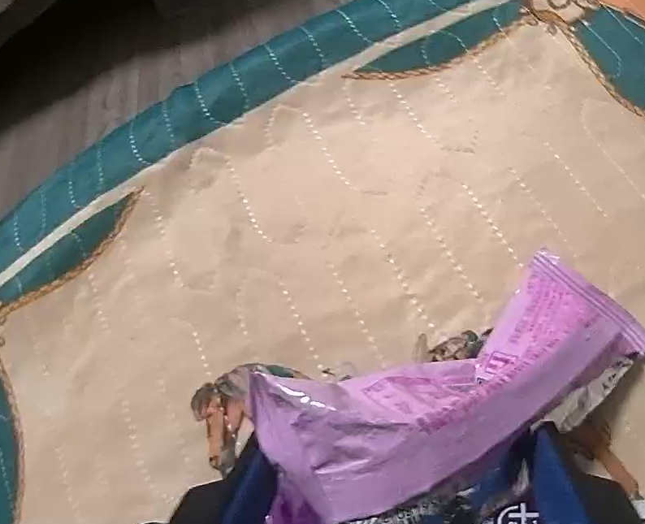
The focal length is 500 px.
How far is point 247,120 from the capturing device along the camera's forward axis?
0.691 feet

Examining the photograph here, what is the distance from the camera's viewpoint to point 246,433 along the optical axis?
158 mm

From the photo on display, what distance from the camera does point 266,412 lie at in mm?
107

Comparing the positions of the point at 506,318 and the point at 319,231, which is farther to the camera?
the point at 319,231

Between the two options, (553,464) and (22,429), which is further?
(22,429)

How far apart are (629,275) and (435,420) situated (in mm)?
95

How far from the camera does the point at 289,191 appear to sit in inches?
7.62

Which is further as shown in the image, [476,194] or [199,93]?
[199,93]

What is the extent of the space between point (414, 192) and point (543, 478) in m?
0.114

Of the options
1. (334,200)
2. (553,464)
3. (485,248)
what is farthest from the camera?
(334,200)

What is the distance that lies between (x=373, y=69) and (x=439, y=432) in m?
0.160

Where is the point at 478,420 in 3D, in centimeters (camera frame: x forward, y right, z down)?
(10.3, 3.4, 3.5)

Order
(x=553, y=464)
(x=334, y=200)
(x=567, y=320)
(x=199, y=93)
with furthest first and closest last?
(x=199, y=93) → (x=334, y=200) → (x=567, y=320) → (x=553, y=464)

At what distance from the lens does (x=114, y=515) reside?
0.155 metres

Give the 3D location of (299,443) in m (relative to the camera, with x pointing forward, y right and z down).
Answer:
(0.101, -0.006, 0.038)

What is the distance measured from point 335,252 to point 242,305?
38 millimetres

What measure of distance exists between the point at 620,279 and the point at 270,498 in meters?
0.128

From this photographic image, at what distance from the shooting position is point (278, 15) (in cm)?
66.5

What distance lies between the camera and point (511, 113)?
184 millimetres

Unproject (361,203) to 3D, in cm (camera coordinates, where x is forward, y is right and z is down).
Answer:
(18.3, 1.4, -2.2)

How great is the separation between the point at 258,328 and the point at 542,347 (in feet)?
0.313

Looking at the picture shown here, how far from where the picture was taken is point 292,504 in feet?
0.379

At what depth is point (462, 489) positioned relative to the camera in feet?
0.330
